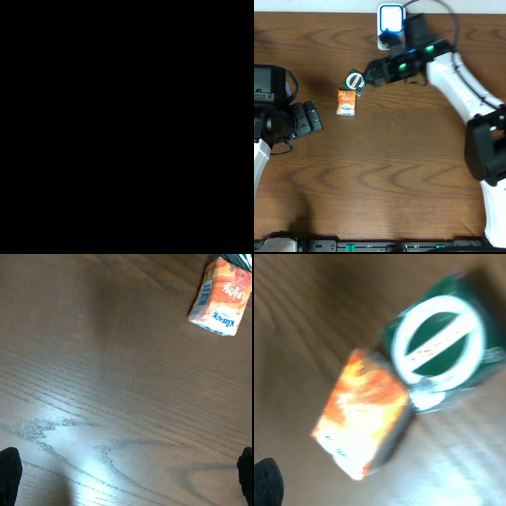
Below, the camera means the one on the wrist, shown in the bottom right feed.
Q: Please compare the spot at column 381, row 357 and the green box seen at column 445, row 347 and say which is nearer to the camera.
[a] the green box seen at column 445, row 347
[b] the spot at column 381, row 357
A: a
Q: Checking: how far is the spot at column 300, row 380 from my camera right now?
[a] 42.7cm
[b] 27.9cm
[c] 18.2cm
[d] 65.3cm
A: b
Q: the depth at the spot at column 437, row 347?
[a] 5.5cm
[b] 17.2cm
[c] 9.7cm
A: b
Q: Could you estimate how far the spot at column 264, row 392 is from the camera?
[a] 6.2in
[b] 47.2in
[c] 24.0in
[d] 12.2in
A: d
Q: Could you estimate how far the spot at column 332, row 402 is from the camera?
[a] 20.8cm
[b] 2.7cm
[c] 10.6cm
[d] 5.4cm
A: a
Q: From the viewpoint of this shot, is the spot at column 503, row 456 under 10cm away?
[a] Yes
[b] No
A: b
